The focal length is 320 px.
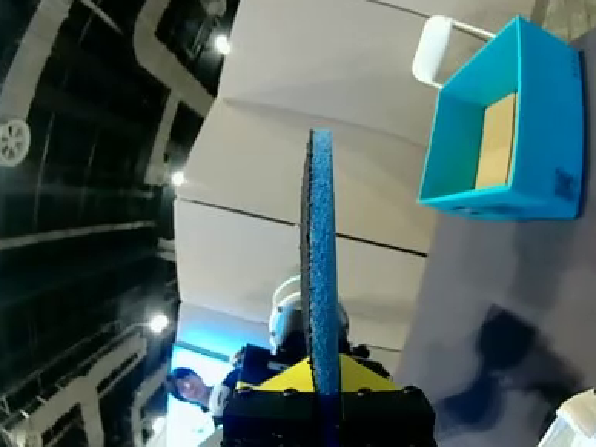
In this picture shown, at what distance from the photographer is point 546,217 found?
15.99 inches

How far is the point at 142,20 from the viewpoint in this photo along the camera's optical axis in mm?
3534

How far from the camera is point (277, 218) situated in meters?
1.70

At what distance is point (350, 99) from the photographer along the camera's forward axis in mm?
1814

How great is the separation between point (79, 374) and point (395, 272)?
4.98m

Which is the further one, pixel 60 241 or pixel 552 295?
pixel 60 241

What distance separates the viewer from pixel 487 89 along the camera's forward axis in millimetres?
592

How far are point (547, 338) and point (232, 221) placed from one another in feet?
5.13

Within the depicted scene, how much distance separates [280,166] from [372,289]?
2.820 ft

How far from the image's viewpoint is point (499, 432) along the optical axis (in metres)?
0.37

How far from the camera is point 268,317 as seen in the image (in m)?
2.06

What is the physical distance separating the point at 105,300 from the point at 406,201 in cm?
491.1

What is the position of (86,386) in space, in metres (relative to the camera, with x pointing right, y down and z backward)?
(-3.517, 2.546, -3.938)

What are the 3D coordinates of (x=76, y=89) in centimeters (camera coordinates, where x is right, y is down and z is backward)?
(-287.9, -172.0, -316.9)

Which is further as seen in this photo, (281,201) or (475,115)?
(281,201)

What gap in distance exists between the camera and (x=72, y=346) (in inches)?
150.60

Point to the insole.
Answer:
(321, 243)

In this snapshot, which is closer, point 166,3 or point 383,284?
point 383,284
